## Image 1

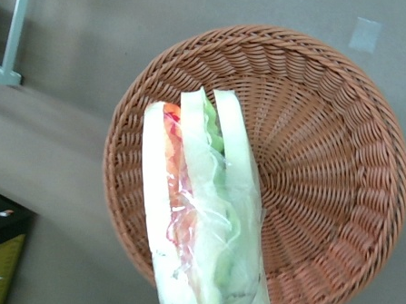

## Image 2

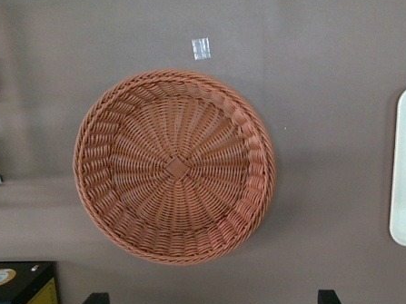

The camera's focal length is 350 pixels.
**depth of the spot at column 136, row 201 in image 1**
38.5 cm

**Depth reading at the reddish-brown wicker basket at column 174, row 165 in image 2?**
56.1 cm

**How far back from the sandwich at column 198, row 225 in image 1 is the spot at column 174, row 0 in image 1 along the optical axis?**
24.9 cm

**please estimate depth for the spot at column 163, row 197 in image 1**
14.9 cm

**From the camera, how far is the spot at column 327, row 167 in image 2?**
55.1 cm

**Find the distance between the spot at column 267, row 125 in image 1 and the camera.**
35.8 cm

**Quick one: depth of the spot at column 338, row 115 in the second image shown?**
53.7 cm

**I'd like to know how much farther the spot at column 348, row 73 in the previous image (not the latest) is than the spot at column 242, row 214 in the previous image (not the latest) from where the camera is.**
15.3 cm

